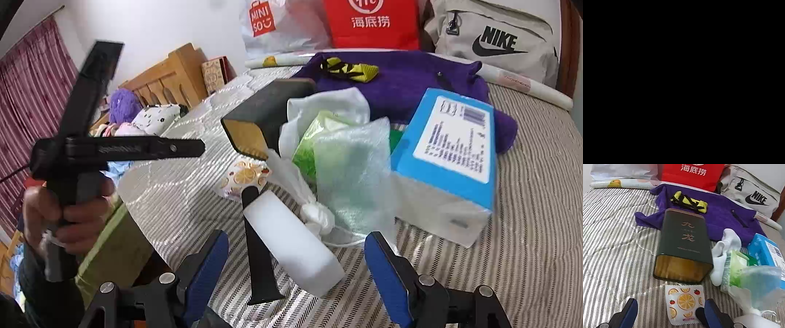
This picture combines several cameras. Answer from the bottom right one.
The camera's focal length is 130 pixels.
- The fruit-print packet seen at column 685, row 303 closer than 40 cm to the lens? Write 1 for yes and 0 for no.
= 1
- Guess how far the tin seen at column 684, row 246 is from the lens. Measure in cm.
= 17.5
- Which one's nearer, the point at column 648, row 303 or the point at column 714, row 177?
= point at column 648, row 303
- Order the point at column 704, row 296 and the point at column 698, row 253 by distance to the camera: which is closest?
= point at column 698, row 253
